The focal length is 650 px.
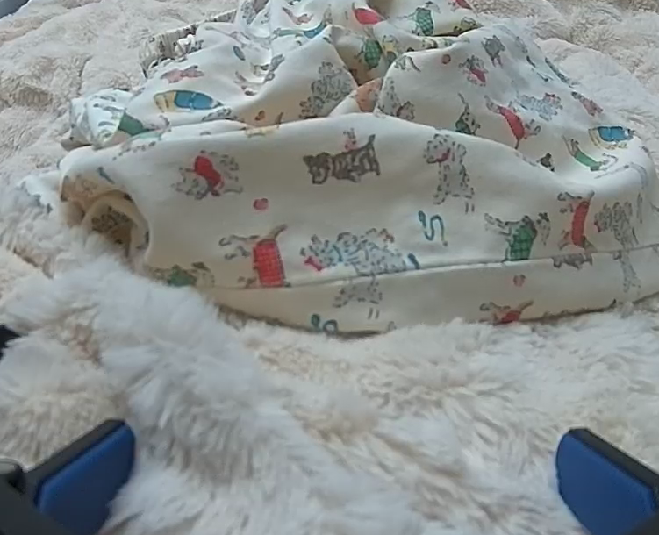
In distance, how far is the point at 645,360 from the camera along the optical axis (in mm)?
192

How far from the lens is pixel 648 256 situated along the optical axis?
25.4cm

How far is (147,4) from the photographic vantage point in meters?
1.021

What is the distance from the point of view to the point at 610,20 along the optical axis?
55.0 cm

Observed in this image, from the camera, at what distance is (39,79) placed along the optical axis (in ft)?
2.238

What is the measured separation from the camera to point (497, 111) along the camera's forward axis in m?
0.274
